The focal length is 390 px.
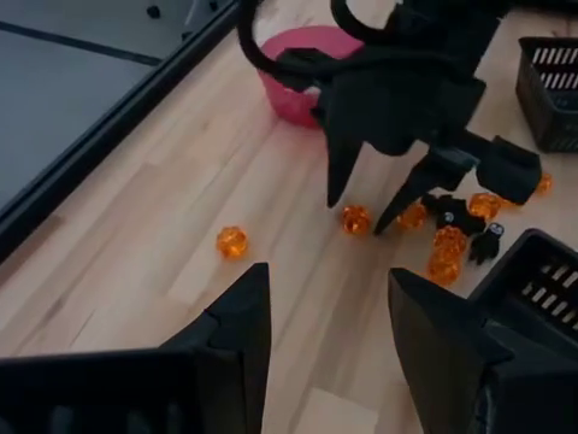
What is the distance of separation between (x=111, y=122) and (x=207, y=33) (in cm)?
17.2

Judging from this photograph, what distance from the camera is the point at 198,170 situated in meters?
0.351

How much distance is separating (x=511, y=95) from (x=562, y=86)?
0.056 meters

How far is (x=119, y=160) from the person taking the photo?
0.366 meters

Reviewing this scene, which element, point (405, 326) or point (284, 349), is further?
point (284, 349)

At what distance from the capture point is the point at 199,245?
30.3cm

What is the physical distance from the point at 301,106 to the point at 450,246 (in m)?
0.177

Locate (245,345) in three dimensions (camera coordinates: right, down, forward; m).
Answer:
(-0.007, 0.020, 0.062)

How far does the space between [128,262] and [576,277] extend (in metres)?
0.305

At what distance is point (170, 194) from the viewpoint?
0.337 meters

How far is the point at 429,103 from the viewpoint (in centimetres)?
19.4

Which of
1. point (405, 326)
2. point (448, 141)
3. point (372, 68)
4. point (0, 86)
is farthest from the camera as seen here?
point (0, 86)

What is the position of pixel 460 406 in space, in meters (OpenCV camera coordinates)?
(0.031, 0.035, 0.068)

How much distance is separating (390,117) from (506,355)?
15.9 cm

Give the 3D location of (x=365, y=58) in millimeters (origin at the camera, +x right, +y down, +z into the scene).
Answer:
(41, -85, 207)

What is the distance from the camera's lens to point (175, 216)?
1.058ft

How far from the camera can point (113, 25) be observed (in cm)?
224.8

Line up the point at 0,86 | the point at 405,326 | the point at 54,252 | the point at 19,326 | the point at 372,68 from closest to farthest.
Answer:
the point at 405,326 → the point at 372,68 → the point at 19,326 → the point at 54,252 → the point at 0,86

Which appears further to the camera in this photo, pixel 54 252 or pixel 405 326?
pixel 54 252

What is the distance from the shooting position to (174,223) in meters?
0.317

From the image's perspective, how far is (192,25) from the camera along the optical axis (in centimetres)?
211.2

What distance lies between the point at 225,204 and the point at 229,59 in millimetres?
215

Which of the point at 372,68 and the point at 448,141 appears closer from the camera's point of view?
the point at 372,68
